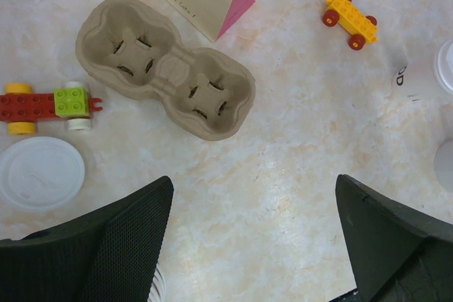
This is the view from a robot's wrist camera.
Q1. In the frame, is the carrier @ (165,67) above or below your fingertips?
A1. In the frame, the carrier @ (165,67) is above the fingertips.

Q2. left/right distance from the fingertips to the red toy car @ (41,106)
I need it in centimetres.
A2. 26.3 centimetres left or so.

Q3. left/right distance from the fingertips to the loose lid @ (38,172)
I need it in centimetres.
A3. 26.8 centimetres left or so.

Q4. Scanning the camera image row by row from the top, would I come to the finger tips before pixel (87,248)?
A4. Yes.

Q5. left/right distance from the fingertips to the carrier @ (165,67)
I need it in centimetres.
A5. 10.7 centimetres left or so.

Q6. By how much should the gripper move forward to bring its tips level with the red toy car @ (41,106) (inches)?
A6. Roughly 7.0 inches.

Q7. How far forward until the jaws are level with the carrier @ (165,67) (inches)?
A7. 8.3 inches or so.

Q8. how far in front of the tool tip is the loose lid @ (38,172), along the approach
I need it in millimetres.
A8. 115 millimetres from the fingertips.

